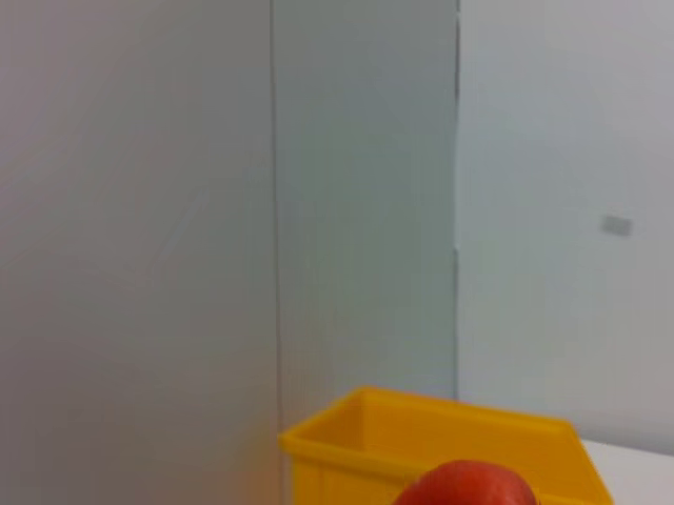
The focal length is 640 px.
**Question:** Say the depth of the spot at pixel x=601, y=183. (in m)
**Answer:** 0.634m

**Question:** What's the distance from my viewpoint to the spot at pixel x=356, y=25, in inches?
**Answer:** 20.7in

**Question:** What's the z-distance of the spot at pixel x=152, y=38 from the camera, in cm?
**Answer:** 35.9cm

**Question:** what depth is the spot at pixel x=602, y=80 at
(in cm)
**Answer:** 61.9cm

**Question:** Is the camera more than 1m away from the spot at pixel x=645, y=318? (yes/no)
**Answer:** no

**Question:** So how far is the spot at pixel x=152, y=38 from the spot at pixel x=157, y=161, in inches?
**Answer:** 2.7in

